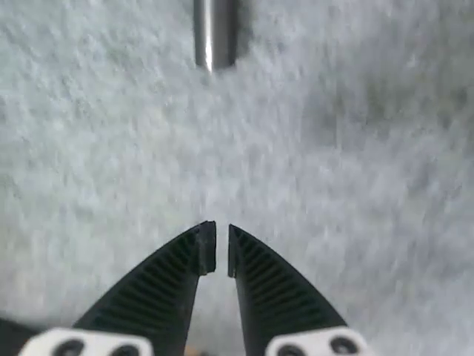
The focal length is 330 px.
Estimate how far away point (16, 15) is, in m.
0.146
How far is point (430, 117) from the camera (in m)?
0.162
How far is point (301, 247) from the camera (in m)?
0.210
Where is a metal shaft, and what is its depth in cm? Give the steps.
Location: (216, 33)
Opposite edges: (193, 36), (237, 36)
Size in pixels = 237 - 193 = 44 px
Real size: about 1.9 cm
Distance = focal length * real size / size in pixels = 330 * 1.9 / 44 = 14.2 cm
